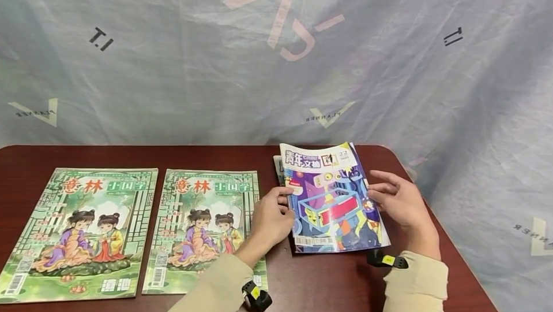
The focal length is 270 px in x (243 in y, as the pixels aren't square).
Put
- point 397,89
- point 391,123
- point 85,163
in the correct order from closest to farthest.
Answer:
1. point 85,163
2. point 397,89
3. point 391,123

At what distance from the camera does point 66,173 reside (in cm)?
53.9

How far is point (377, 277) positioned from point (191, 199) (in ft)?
1.30

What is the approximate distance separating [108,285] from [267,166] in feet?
1.34

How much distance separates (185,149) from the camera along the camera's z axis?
2.210ft

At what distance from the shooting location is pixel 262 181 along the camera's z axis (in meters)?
0.63

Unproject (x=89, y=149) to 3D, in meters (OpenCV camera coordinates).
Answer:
(-0.452, -0.017, 0.613)

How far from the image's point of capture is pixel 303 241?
528 millimetres

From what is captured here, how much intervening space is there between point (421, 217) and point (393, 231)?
12.6cm

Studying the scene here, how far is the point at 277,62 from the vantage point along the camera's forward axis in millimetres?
488

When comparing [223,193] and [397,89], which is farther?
[397,89]

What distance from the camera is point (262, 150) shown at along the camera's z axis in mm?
712

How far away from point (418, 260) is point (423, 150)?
406 mm

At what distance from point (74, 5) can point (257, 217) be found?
1.458ft

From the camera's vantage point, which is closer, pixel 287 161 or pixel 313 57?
pixel 313 57

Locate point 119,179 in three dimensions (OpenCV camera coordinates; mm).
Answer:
(-340, 57, 556)

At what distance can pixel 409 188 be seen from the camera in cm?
52.7

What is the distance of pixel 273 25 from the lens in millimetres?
428

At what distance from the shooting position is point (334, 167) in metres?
0.64

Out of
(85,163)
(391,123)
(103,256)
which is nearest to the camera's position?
(103,256)

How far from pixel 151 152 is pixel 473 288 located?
2.363ft

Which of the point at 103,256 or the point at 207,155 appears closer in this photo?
the point at 103,256

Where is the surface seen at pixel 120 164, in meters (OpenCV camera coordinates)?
(-0.360, 0.021, 0.591)
